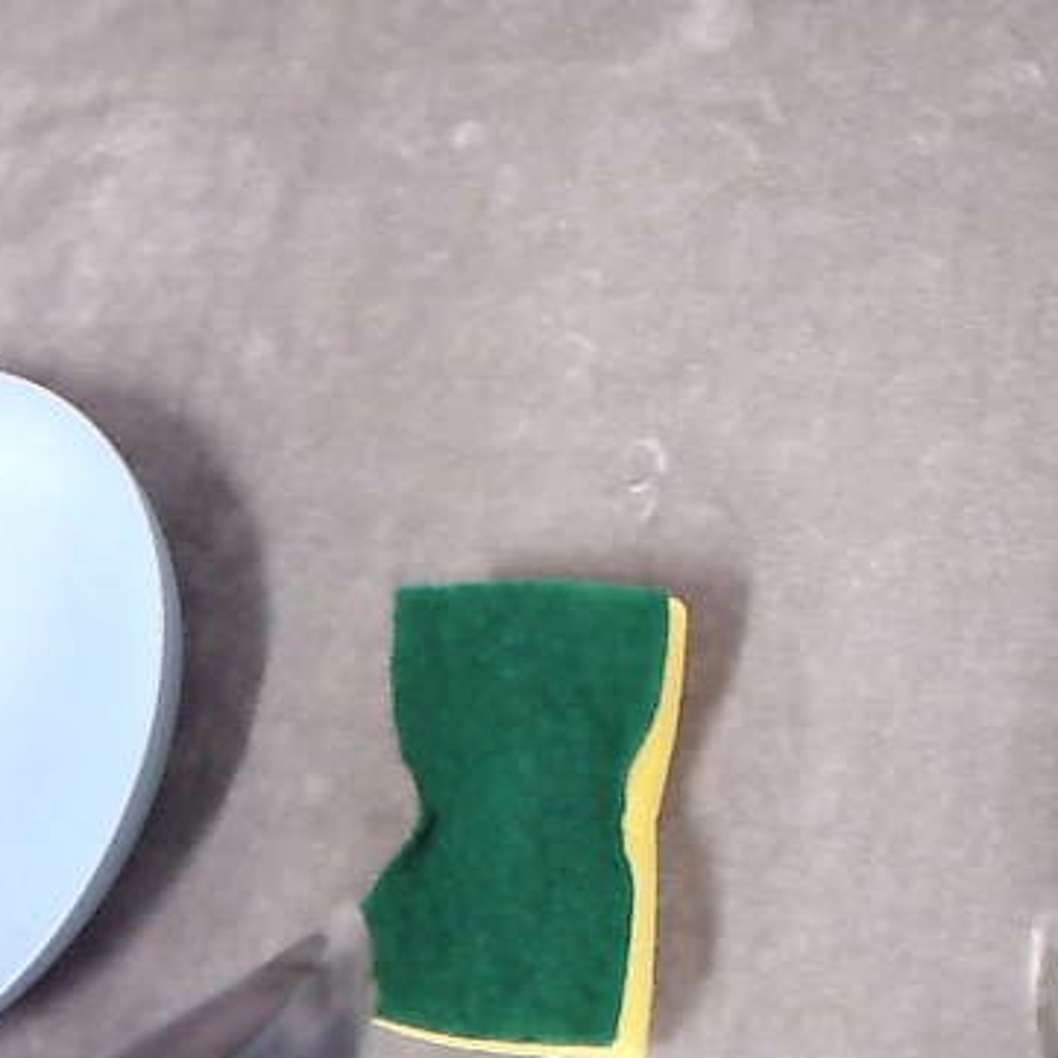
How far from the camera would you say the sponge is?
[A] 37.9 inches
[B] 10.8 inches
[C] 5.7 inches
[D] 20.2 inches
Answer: [B] 10.8 inches
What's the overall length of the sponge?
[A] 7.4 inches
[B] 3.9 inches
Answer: [B] 3.9 inches
